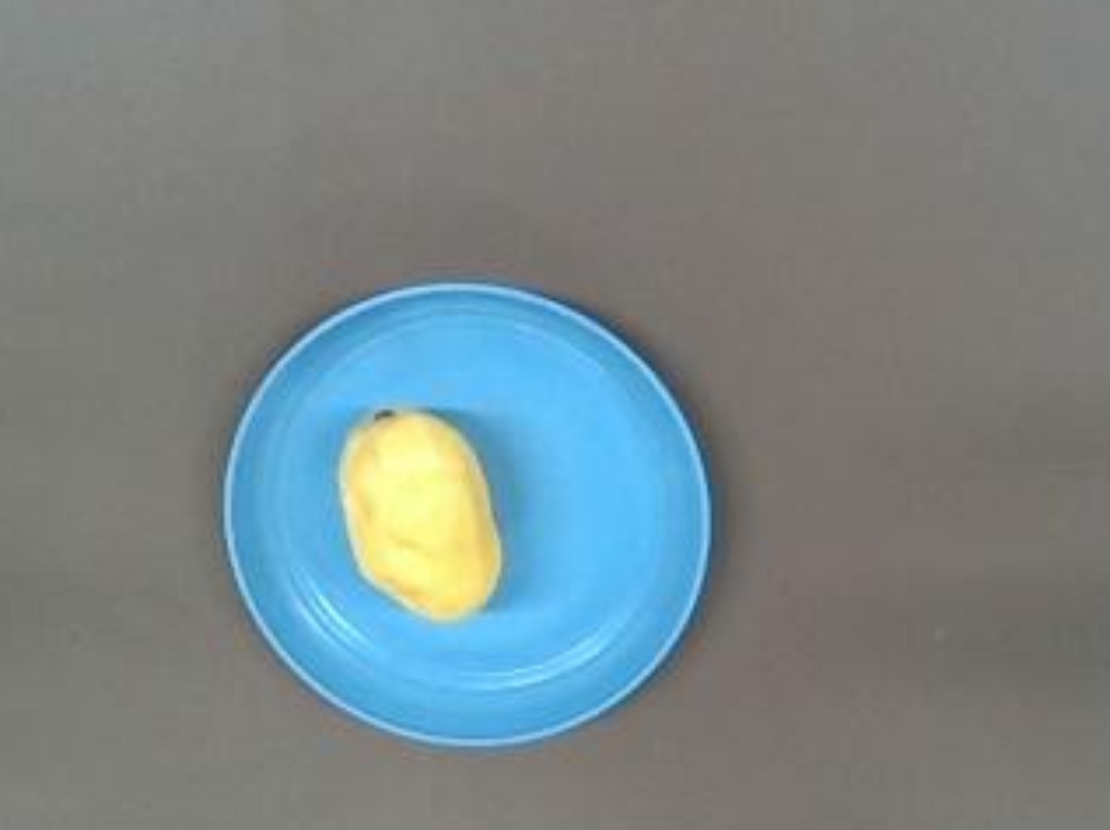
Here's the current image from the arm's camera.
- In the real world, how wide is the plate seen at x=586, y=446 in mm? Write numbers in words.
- one hundred ninety-nine millimetres
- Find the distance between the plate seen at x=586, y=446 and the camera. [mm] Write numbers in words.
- five hundred fifty-seven millimetres
